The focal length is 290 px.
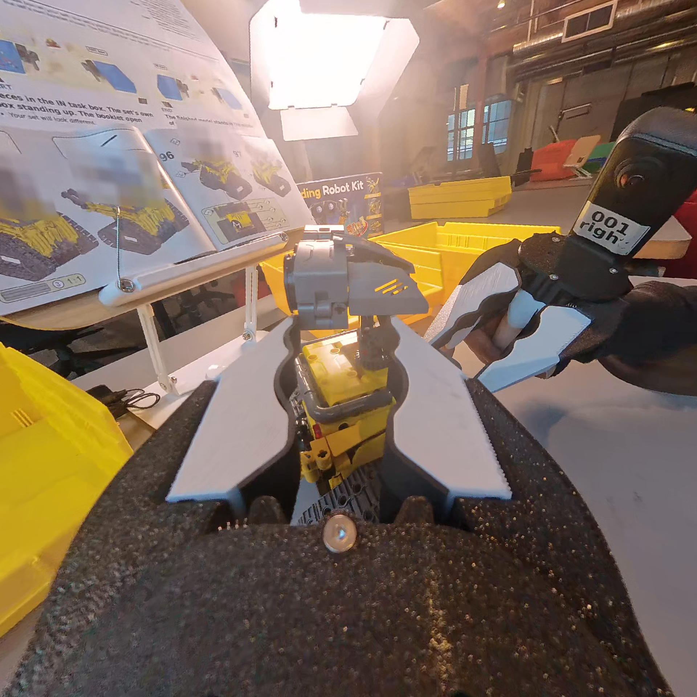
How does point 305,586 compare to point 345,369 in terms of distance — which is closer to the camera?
point 305,586

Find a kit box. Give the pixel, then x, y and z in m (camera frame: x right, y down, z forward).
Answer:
(339, 203), at (-0.021, -0.338, 0.683)

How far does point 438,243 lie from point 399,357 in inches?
27.62

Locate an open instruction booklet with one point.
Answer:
(113,211)

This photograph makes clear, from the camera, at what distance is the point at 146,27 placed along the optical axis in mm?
320

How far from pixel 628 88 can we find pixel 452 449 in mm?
7583

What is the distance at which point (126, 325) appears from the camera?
2.451 metres

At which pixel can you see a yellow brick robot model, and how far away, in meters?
[345, 377], 0.166 meters

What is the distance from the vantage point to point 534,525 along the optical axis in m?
0.057

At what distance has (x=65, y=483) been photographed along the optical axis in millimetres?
275

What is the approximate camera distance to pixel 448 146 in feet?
14.478

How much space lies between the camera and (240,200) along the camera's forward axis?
34.0 centimetres

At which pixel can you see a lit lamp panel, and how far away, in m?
[324,56], 0.546 m

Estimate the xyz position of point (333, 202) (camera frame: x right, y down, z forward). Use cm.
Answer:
(-3.6, -33.8, 67.5)

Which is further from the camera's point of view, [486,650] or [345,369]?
[345,369]

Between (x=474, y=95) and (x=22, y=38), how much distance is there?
260.81 inches

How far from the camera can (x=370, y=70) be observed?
596 mm

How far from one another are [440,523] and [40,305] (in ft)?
0.959

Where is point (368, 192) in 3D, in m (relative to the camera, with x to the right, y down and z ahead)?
(0.048, -0.374, 0.702)

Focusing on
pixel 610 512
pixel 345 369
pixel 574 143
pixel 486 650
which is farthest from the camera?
pixel 574 143

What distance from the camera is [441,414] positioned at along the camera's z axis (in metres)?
0.082
